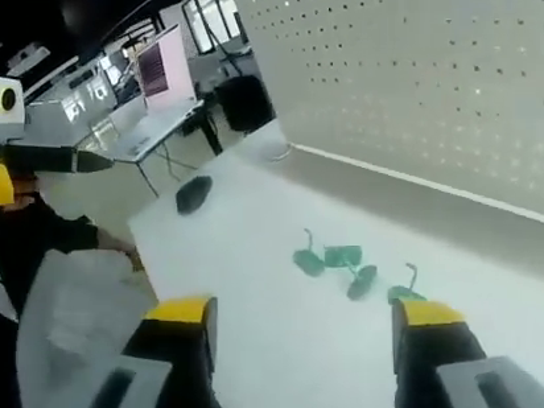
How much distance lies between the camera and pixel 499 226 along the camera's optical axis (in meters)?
0.252

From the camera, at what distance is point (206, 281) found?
1.234 feet

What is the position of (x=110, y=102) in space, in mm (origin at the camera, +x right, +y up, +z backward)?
(-3645, 2087, -5135)

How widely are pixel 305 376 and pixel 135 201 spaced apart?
276.6 centimetres

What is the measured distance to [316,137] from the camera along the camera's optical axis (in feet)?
1.624

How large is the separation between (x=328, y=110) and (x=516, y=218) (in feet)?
1.066

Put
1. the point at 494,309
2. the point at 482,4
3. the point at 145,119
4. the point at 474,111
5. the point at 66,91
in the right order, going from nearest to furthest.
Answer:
the point at 482,4 → the point at 494,309 → the point at 474,111 → the point at 145,119 → the point at 66,91

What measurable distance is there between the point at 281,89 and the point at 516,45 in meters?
0.397

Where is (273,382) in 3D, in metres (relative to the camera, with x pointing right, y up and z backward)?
(-0.003, -0.177, -0.236)

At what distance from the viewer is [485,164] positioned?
25.5 cm

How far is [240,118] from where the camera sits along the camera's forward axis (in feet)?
9.015

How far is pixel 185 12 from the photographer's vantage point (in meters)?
5.370

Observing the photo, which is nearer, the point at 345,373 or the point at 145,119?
the point at 345,373

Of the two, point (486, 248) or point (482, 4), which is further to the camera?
point (486, 248)

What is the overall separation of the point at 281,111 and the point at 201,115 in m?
0.440

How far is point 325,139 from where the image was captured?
478mm

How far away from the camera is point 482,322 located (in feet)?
0.626
